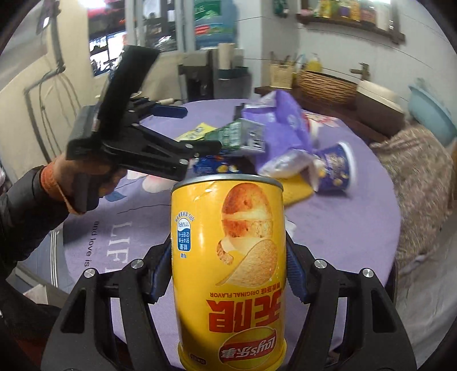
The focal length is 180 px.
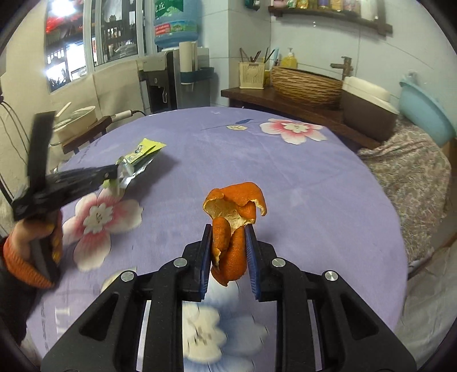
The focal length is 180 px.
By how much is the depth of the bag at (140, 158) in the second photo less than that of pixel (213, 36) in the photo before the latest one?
529 mm.
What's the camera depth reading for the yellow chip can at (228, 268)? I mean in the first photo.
66 mm.
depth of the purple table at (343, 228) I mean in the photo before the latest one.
202 mm.
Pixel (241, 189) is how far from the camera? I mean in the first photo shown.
77 mm.
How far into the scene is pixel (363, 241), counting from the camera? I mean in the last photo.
173 mm.
